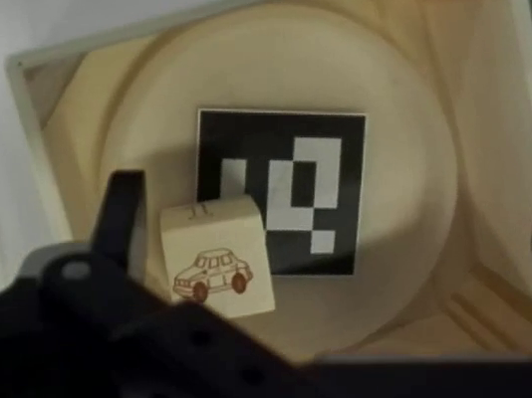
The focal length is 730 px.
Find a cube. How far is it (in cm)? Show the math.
Pixel: (217, 281)
Edges: (165, 267), (266, 252)
Size in pixels = √((266 - 165)² + (267 - 252)²) = 102 px
Actual size ≈ 2.9 cm
Depth = focal length · actual size / size in pixels = 730 · 2.9 / 102 = 20.8 cm
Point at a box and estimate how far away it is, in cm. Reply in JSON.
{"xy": [488, 77], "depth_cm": 20.0}
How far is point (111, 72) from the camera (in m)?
0.228
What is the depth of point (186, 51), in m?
0.227
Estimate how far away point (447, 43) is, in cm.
21.6
